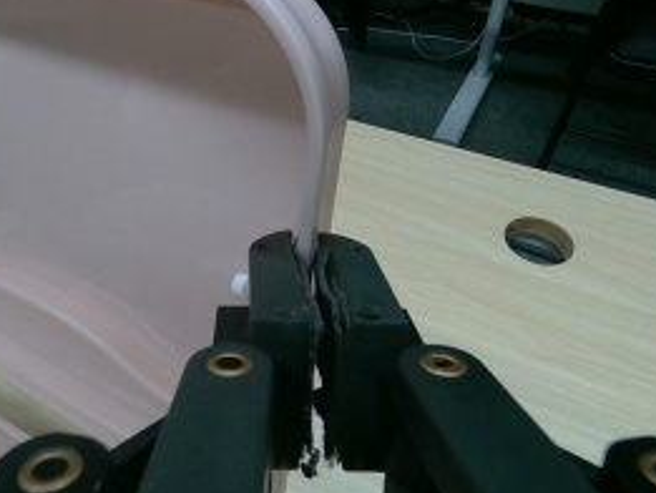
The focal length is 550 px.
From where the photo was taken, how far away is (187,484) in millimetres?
50

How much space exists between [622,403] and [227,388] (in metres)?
0.350

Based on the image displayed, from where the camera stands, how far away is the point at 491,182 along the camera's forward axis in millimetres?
480

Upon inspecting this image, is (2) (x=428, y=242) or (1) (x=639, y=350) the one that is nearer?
(1) (x=639, y=350)

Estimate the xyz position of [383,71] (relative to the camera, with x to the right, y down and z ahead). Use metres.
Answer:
(0.168, -0.551, 1.751)

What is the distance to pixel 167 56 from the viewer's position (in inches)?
5.14

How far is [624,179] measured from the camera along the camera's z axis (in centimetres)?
145.4

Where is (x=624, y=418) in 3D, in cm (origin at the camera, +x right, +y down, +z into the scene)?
(17.2, 10.1, 34.4)

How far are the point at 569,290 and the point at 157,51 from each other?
35.6 centimetres

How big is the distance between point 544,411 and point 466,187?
19.8 cm

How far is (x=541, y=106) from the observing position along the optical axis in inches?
64.61

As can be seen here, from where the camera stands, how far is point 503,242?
0.435 meters

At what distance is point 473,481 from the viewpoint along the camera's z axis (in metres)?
0.054

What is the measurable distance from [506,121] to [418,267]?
130.1 centimetres

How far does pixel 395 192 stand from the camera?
467mm

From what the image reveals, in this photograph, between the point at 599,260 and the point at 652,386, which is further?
the point at 599,260

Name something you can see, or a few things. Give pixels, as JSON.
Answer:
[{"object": "lid", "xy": [325, 132]}]

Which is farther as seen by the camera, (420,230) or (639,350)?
(420,230)
